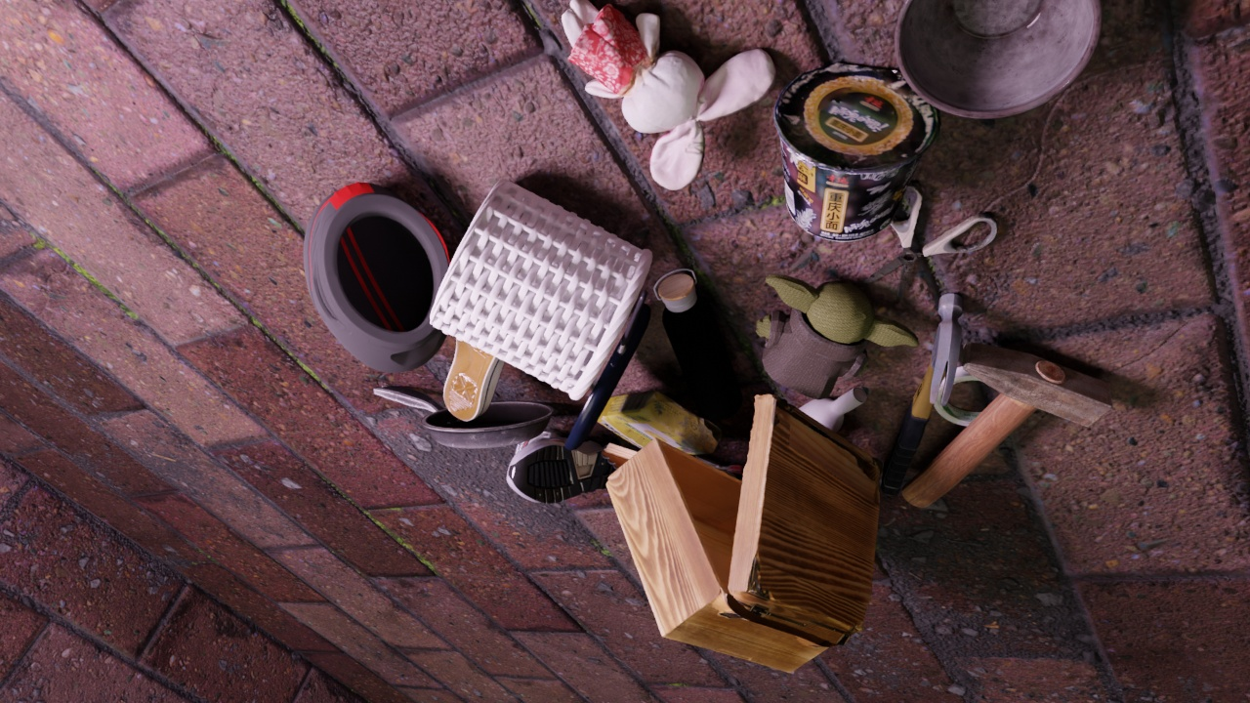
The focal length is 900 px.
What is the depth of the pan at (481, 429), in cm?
132.6
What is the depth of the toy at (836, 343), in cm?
101.4
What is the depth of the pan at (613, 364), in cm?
100.9
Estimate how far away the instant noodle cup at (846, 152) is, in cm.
80.7
